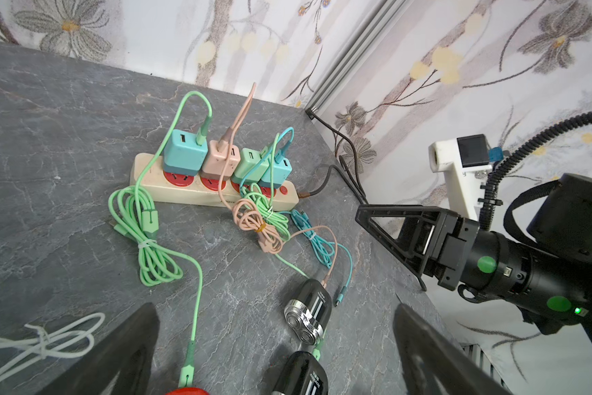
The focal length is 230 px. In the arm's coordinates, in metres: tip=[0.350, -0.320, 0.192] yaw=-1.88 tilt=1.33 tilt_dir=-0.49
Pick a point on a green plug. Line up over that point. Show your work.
Green plug: at (188, 367)
Spot straight below the gripper: (161, 380)
Offset right in the image ≈ 0.016 m
Offset up in the image ≈ 0.007 m
Image right, in the arm's axes = (cos(yaw), sin(yaw)) = (cos(-1.88), sin(-1.88)) = (-0.304, -0.953)
Image up, in the arm's axes = (-sin(yaw), cos(yaw)) = (0.953, -0.304)
Move = offset right × image right + offset up × image up = 0.016 × (-0.304, -0.953) + 0.007 × (0.953, -0.304) = (0.002, -0.017) m
Target = tip + move = (0.350, -0.320) + (0.002, -0.017) = (0.352, -0.337) m
Distance to move = √(0.002² + (-0.017)²) = 0.017 m
Lined up before moving (within 0.02 m)? 0.017 < 0.02, so yes
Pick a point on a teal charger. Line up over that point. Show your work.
Teal charger: at (184, 154)
Spot straight below the gripper: (161, 380)
Offset right in the image ≈ -0.055 m (measured parallel to the ground, though from here the point appears right of the landing spot)
Offset up in the image ≈ 0.179 m
Image right, in the arm's axes = (cos(yaw), sin(yaw)) = (cos(-1.88), sin(-1.88)) = (-0.304, -0.953)
Image up, in the arm's axes = (-sin(yaw), cos(yaw)) = (0.953, -0.304)
Move = offset right × image right + offset up × image up = -0.055 × (-0.304, -0.953) + 0.179 × (0.953, -0.304) = (0.187, -0.002) m
Target = tip + move = (0.350, -0.320) + (0.187, -0.002) = (0.537, -0.322) m
Distance to move = √(0.187² + (-0.002)²) = 0.187 m
Lined up before moving (within 0.02 m)? 0.187 ≥ 0.02, so no
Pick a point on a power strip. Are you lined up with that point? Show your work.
Power strip: at (193, 193)
Spot straight below the gripper: (161, 380)
Offset right in the image ≈ -0.027 m (measured parallel to the ground, though from here the point appears right of the landing spot)
Offset up in the image ≈ 0.170 m
Image right, in the arm's axes = (cos(yaw), sin(yaw)) = (cos(-1.88), sin(-1.88)) = (-0.304, -0.953)
Image up, in the arm's axes = (-sin(yaw), cos(yaw)) = (0.953, -0.304)
Move = offset right × image right + offset up × image up = -0.027 × (-0.304, -0.953) + 0.170 × (0.953, -0.304) = (0.170, -0.026) m
Target = tip + move = (0.350, -0.320) + (0.170, -0.026) = (0.520, -0.346) m
Distance to move = √(0.170² + (-0.026)²) = 0.172 m
Lined up (within 0.02 m)? 0.172 ≥ 0.02, so no
